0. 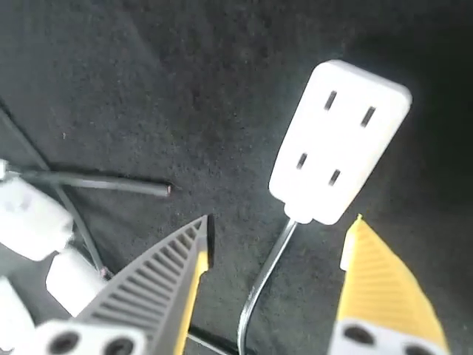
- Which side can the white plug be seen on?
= right
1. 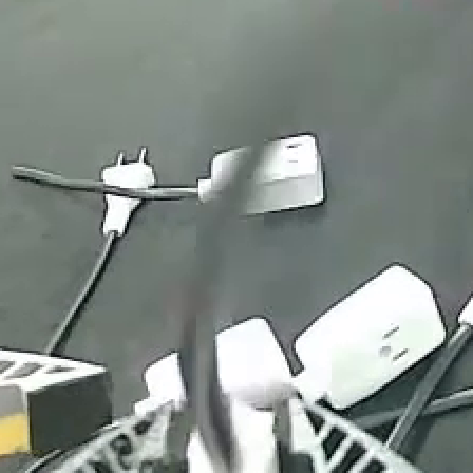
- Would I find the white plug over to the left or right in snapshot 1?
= right
